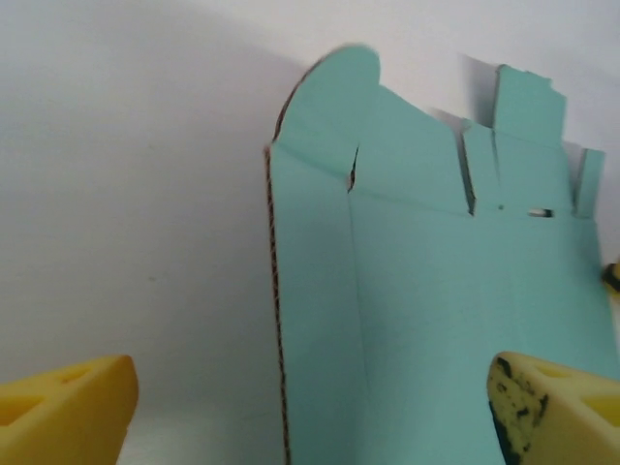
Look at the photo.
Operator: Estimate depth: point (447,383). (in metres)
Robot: Maybe 0.169 metres.
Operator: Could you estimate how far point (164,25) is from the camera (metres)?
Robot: About 0.133 metres.
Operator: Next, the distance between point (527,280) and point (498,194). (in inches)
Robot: Just about 2.2 inches.
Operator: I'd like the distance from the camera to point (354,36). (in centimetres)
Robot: 18.2 centimetres from the camera.
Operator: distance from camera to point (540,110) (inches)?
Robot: I'd say 10.1 inches.
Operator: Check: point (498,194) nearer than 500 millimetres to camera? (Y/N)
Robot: Y
